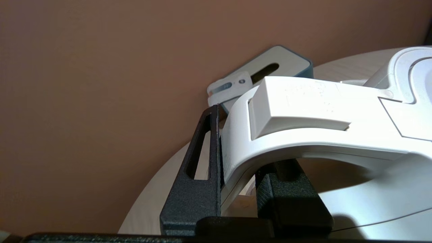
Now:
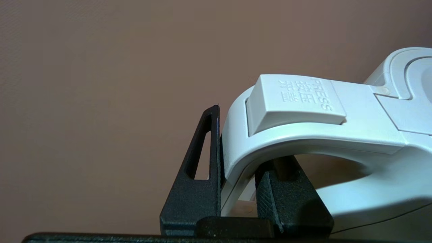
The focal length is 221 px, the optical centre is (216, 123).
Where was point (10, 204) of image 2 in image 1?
out of view
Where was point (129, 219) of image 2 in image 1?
[79, 151]
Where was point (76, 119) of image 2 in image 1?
[23, 15]
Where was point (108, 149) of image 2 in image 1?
[62, 62]
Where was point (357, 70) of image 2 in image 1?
[318, 35]
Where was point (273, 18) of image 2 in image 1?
out of view
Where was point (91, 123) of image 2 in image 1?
[43, 24]
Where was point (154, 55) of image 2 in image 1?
out of view
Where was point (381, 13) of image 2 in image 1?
out of view
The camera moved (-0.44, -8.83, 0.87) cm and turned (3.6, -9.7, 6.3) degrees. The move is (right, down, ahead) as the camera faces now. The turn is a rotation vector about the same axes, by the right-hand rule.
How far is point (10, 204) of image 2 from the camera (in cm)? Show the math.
In image 1: out of view, so can't triangulate
Depth ≈ 34.2 cm
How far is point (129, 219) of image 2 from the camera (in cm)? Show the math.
In image 1: (79, 151)
Lens distortion: small
Corrected for the turn = (79, 151) rotated by (-3.6, 9.7, -6.3) degrees = (129, 174)
Parallax in y = 174 − 219 = -45 px
Pixels from centre = 174 − 123 = 51 px
Depth = (focal length × move down − pixels from centre × move ahead) / parallax = (221 × (-8.83) − 51 × 0.87) / (-45) = (-1951.43 − 44.37) / (-45) = -1995.8 / (-45) = 44.4 cm
